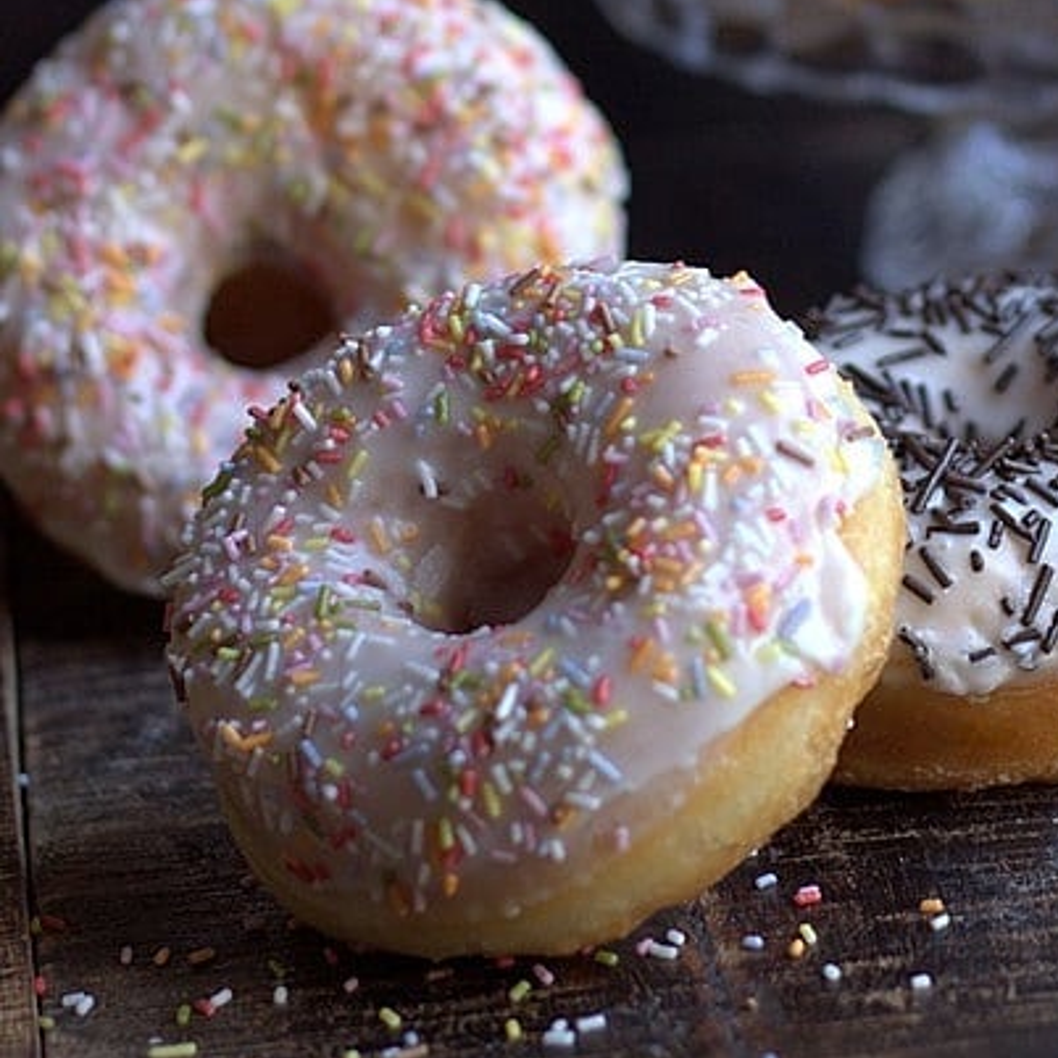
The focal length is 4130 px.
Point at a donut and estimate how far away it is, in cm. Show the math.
Location: (535, 606)
Opposite edges: (235, 838), (840, 380)
Apparent span = √((840 − 235)² + (838 − 380)²) = 759 px
Actual span ≈ 9.1 cm
Depth = focal length × actual span / apparent span = 4130 × 9.1 / 759 = 49.5 cm
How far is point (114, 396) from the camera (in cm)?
58.8
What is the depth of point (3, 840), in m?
0.535
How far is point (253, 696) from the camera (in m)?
0.497
